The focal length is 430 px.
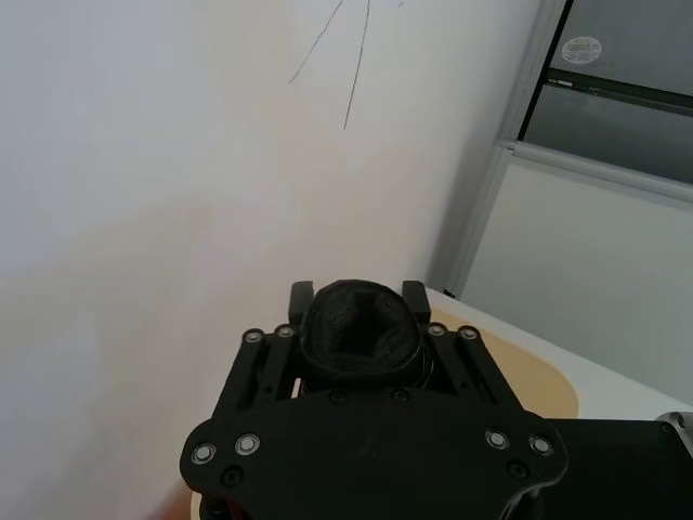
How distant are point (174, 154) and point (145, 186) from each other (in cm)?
2.2

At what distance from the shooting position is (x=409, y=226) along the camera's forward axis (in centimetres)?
63.9

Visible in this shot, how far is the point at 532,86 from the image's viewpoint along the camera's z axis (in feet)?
3.376

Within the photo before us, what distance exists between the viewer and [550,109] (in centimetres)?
103.3

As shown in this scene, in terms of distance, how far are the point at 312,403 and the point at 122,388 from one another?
0.171m

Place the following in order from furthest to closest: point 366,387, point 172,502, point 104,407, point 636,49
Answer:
point 636,49 → point 172,502 → point 104,407 → point 366,387

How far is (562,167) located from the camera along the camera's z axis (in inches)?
28.36

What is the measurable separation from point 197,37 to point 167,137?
0.047 meters

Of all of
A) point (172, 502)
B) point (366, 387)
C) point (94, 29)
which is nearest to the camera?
point (366, 387)

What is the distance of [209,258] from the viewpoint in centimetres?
26.1

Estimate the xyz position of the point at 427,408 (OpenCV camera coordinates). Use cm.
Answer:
(2.0, 3.7, 10.6)

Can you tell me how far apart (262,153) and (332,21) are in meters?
0.100

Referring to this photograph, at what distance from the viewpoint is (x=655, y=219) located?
2.248ft

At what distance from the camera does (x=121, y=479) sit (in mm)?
257

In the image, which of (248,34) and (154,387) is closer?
(248,34)

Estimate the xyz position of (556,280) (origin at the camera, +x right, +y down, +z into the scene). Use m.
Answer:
(0.391, 0.035, 0.787)

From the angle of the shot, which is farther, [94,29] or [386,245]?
[386,245]

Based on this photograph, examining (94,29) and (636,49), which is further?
(636,49)

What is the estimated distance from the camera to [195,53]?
7.67 inches

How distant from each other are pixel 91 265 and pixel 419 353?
5.93 inches

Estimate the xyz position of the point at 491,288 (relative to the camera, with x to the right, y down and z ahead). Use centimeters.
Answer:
(28.9, 5.5, 84.6)

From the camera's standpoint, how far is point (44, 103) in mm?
148

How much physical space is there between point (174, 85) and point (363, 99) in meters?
0.201
